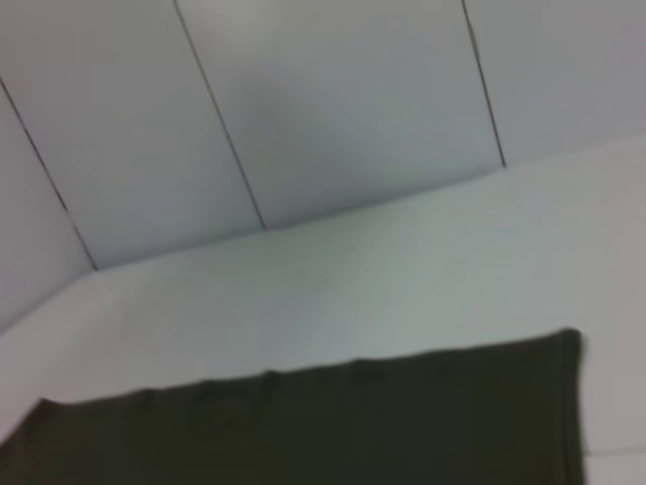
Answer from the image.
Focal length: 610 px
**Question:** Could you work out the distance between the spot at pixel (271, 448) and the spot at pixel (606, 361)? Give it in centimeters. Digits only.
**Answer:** 23.3

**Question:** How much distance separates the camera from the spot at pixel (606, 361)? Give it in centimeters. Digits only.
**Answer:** 39.8

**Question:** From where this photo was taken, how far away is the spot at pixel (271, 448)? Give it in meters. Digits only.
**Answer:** 0.433

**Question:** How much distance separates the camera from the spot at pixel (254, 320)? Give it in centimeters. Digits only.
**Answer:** 66.1

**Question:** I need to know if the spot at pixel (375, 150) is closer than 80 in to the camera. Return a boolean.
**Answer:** True

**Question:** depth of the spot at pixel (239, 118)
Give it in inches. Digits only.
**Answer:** 36.8

